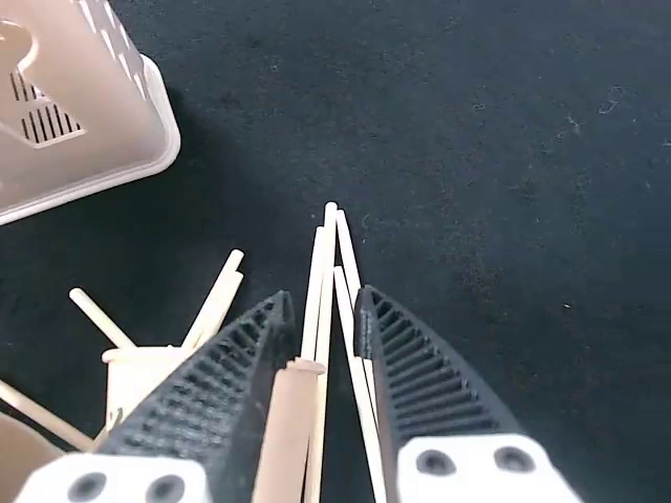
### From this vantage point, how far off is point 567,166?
9.1 inches

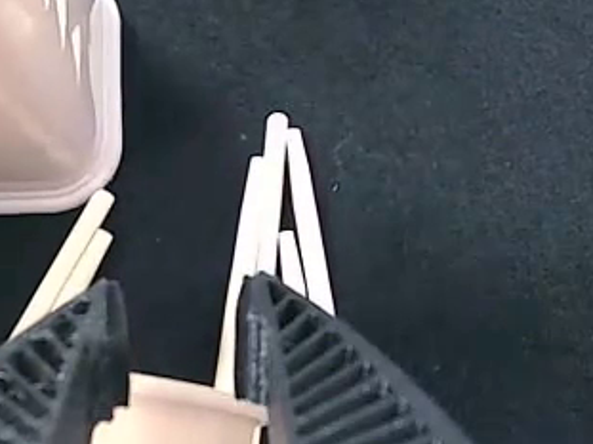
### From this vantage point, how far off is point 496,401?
8.2 inches

